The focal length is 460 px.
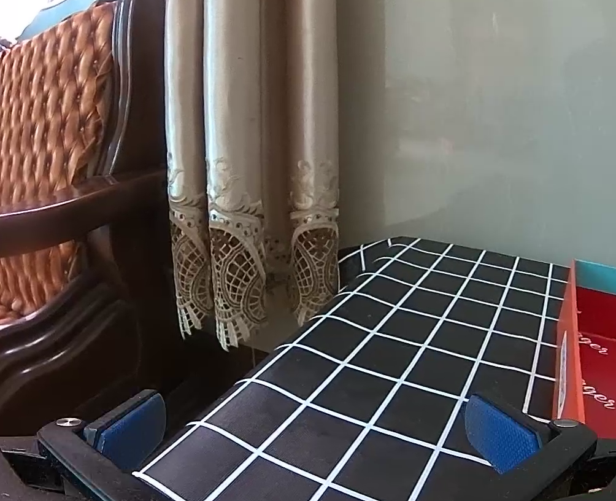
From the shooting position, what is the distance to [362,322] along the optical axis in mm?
338

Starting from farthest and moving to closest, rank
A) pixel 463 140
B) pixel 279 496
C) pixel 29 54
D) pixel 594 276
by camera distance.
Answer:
pixel 29 54
pixel 463 140
pixel 594 276
pixel 279 496

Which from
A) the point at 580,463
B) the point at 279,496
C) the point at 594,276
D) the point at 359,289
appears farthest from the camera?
the point at 359,289

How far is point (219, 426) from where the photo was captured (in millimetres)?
227

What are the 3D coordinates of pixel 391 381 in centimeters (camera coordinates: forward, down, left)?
(26.8, 7.9, -5.1)

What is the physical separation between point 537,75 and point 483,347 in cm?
33.9

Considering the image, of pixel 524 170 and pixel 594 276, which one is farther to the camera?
pixel 524 170

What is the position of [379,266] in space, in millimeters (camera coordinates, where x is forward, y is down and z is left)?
(441, 15, -69)

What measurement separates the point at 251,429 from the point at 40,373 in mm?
410

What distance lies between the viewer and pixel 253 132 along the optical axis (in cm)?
50.5

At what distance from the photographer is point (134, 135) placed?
59.3 centimetres

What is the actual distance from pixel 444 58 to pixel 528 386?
0.404 metres

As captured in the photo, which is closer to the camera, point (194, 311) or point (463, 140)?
point (463, 140)

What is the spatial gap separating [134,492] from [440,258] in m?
0.438

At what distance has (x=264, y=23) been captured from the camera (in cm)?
48.4

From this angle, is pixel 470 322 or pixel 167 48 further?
pixel 167 48

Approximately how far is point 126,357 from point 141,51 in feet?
1.429

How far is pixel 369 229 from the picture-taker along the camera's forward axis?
0.616 metres

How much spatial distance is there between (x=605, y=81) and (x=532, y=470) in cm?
50.8

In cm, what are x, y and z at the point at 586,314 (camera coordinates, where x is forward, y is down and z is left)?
(30.6, 4.6, -21.6)

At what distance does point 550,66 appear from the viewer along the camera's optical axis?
17.38 inches

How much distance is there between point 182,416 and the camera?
701mm

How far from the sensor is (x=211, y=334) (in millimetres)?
578
